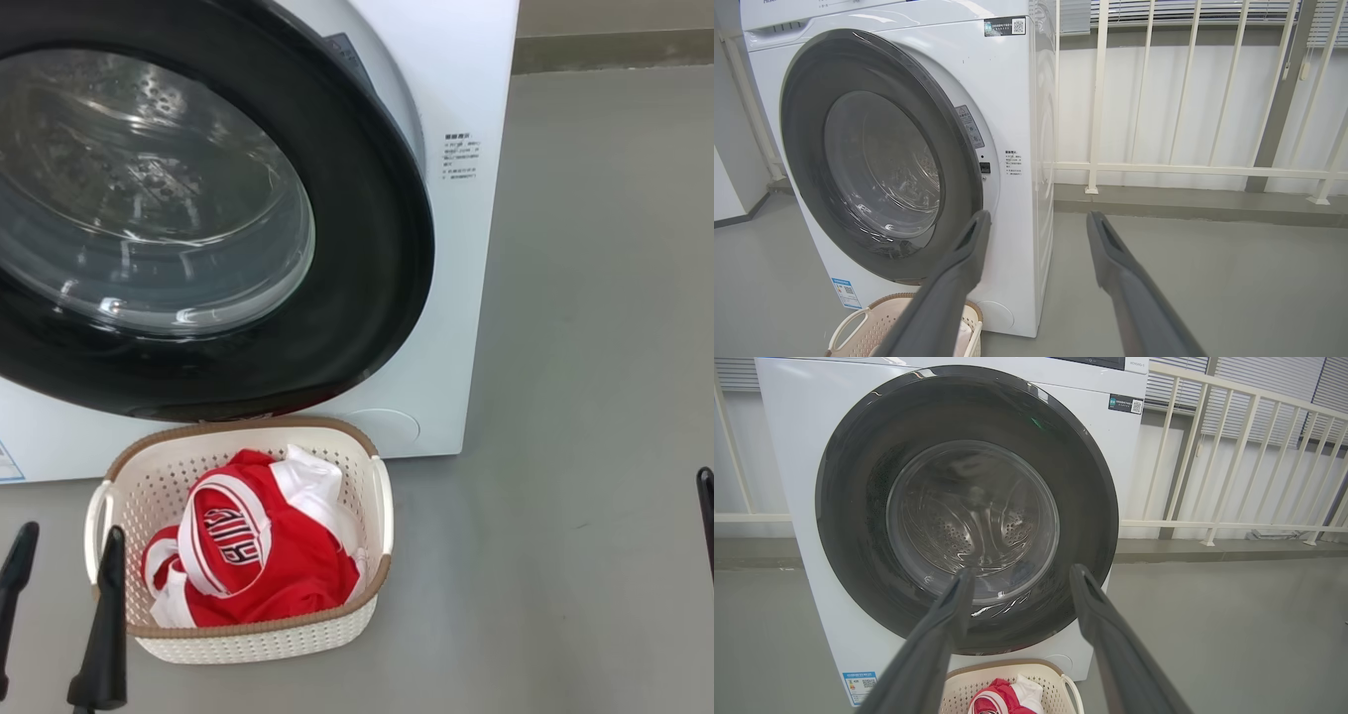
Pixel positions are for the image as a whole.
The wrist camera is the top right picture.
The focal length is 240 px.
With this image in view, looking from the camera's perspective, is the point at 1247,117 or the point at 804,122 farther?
the point at 1247,117

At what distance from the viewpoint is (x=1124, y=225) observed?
1.19 metres

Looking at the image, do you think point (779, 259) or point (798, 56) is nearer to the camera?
point (798, 56)

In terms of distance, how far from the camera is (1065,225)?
1199mm

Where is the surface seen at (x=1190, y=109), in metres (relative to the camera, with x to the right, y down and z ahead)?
(0.841, -0.466, 1.254)

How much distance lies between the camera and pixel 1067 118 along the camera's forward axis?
136.4 centimetres

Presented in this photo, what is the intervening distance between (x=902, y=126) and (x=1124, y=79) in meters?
1.18

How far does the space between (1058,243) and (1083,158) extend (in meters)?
0.59

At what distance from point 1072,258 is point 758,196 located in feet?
6.42

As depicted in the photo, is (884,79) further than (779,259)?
No

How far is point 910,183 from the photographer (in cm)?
56.8

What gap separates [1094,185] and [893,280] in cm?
109.2

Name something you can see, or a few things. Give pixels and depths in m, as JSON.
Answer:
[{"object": "white wall", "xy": [1159, 180], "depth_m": 1.427}, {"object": "low grey step", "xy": [1209, 206], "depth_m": 1.192}]

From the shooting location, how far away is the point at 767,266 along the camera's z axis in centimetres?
96.3

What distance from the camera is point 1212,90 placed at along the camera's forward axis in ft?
3.95

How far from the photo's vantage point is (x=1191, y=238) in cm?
106.7

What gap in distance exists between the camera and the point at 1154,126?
51.56 inches

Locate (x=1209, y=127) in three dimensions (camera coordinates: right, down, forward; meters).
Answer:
(0.950, -0.378, 1.261)
